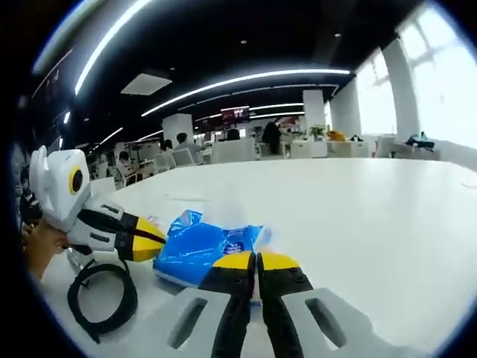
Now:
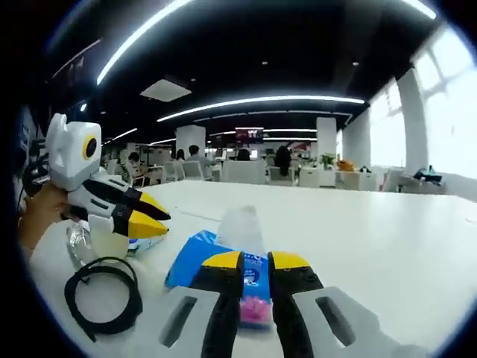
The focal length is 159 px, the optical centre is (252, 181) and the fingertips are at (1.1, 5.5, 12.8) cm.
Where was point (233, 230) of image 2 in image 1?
[220, 208]
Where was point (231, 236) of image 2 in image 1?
[217, 213]
